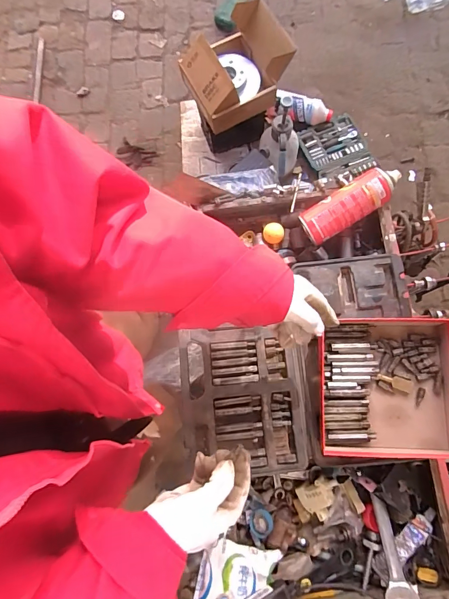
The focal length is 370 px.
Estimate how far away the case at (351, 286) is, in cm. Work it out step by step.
Endpoints: (295, 273), (402, 262)
Actual size ≈ 18.4 cm
Size in the image = √((402 - 295)² + (273 - 262)²) = 108 px
Depth = focal length × actual size / size in the image = 370 × 18.4 / 108 = 63.0 cm
